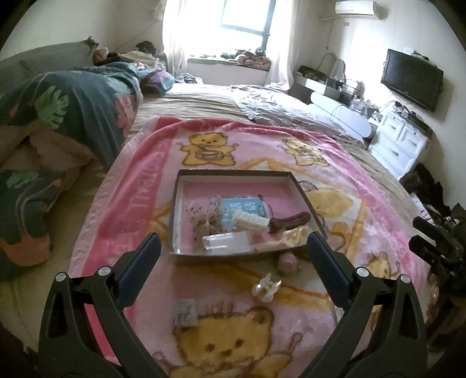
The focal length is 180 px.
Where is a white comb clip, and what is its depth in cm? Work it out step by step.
Position in the image: (243, 219)
Edge pixels: (232, 216), (267, 225)
Apparent size = sqrt((267 - 232)^2 + (225 - 216)^2) = 36 px
Real size ≈ 6.9 cm
Depth = focal length * real size / apparent size = 180 * 6.9 / 36 = 34.5 cm
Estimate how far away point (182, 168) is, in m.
0.488
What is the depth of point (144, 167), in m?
0.461
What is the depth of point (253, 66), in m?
2.398
